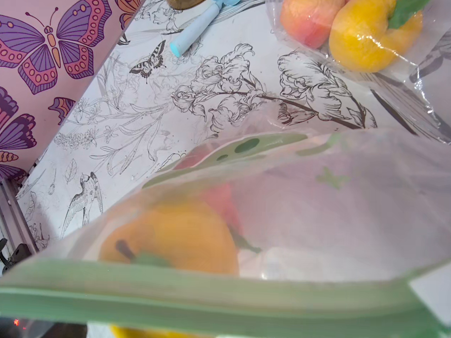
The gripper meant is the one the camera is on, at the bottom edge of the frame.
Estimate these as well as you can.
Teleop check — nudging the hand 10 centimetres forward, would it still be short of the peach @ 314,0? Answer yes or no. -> Yes
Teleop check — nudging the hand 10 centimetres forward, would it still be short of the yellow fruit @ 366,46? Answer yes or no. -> Yes
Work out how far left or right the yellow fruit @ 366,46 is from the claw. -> That's 6 inches right.
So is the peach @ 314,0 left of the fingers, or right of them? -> The answer is right.
